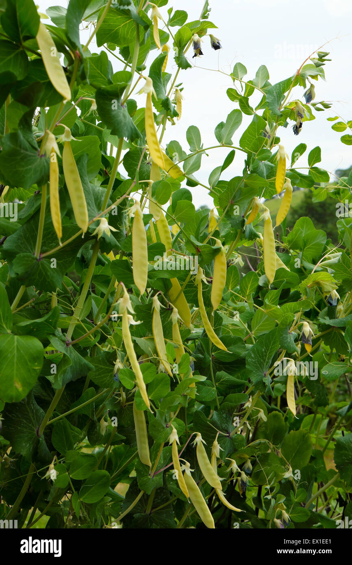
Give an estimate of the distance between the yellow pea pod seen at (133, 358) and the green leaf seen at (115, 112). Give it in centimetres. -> 19.8cm
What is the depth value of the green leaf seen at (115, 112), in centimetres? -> 53.7cm
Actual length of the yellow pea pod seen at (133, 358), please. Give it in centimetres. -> 7.8cm
